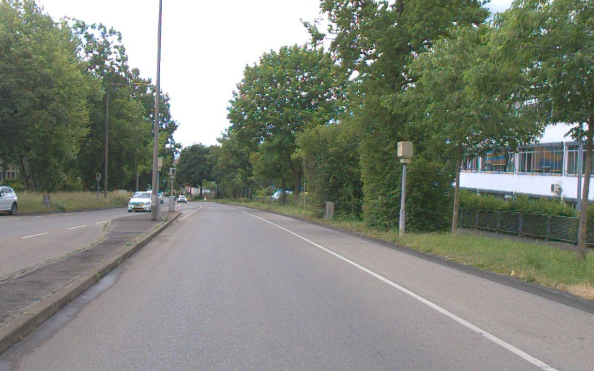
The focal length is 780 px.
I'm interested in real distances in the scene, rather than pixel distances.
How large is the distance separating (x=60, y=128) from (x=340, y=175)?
28.6m

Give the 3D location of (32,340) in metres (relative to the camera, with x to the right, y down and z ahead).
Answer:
(-2.65, 1.48, 7.69)

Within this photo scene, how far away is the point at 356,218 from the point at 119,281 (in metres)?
23.2

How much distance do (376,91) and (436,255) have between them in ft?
36.6

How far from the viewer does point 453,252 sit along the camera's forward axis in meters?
18.0

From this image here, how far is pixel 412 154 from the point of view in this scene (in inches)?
968

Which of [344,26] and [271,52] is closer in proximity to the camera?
[344,26]

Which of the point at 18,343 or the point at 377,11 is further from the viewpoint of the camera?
the point at 377,11

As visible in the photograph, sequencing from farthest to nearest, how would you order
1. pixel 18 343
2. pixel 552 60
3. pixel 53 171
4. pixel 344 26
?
pixel 53 171
pixel 344 26
pixel 552 60
pixel 18 343

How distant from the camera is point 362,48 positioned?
114ft

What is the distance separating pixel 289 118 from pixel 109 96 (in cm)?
2217

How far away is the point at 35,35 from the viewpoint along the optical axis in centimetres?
5791

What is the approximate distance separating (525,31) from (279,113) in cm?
5022

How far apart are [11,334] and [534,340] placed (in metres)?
5.39

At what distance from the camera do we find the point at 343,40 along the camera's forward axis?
3231 cm

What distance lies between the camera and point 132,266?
15.5 m

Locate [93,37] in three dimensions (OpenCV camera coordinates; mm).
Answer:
(-20357, -14145, 77301)

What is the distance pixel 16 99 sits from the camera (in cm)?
4699

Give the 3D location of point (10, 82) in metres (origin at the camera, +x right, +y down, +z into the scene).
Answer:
(-17.03, -5.85, 45.66)

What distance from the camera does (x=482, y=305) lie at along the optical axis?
11.0 meters

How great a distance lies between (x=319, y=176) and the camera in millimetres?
40566

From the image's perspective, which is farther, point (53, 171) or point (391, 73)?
point (53, 171)

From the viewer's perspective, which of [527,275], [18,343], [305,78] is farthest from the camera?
[305,78]
